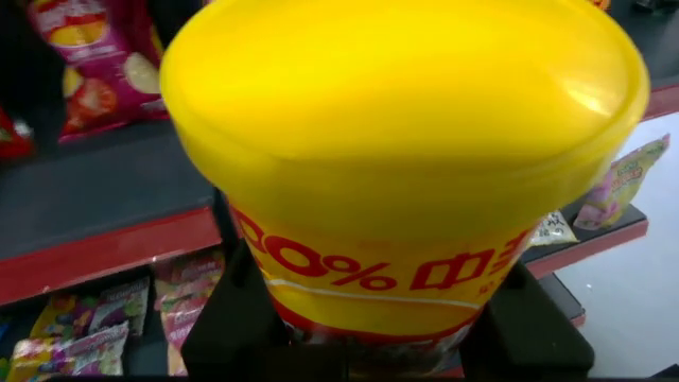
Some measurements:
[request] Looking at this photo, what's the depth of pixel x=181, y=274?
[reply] 729 millimeters
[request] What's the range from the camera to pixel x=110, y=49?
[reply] 382 millimeters
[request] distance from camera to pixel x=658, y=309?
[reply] 1277 millimeters
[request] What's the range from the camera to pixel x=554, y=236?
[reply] 764 millimeters
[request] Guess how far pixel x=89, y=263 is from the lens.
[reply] 309 millimeters
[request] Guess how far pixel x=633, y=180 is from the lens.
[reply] 741 millimeters
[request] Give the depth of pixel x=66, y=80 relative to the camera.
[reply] 407 millimeters
